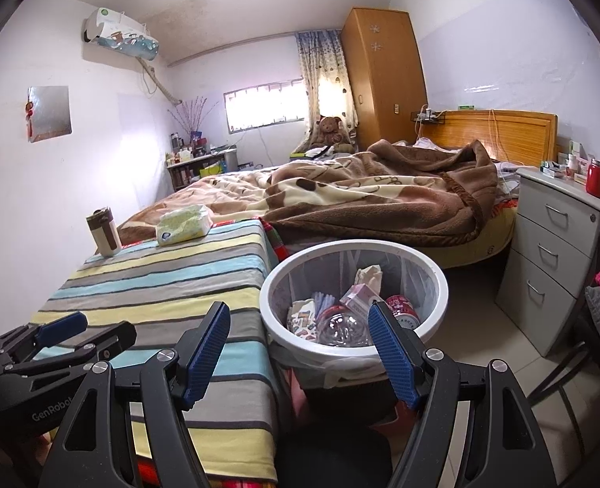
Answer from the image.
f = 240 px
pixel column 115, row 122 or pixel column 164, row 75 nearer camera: pixel column 115, row 122
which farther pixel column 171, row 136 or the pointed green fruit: not in this picture
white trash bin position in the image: column 440, row 294
